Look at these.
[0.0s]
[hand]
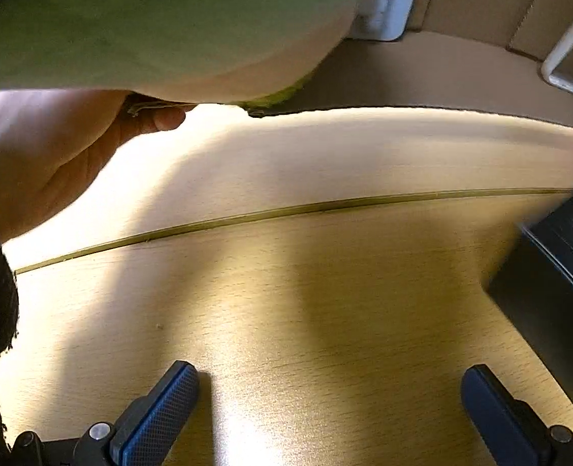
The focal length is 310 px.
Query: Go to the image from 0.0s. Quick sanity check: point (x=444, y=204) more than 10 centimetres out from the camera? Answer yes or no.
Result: yes
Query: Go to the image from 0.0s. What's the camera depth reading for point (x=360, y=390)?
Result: 11.1 centimetres
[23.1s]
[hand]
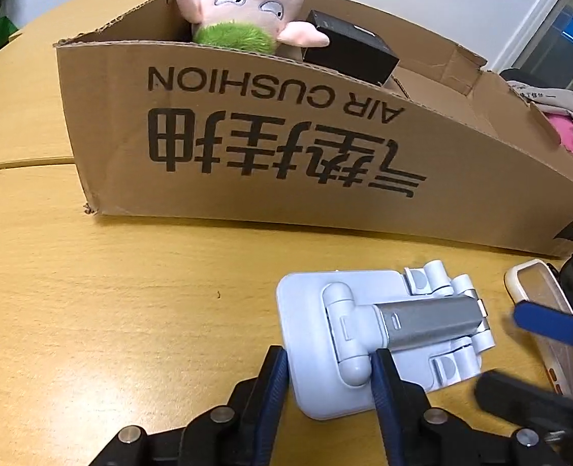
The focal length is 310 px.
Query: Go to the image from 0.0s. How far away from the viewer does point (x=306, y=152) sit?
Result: 22.1 centimetres
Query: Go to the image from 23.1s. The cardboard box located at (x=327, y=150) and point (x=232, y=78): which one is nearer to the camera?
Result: point (x=232, y=78)
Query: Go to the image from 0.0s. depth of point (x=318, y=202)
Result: 18.3 centimetres
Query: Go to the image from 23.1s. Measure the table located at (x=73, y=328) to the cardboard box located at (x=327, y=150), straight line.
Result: 13.4 centimetres
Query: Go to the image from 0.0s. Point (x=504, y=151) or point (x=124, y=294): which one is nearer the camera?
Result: point (x=124, y=294)
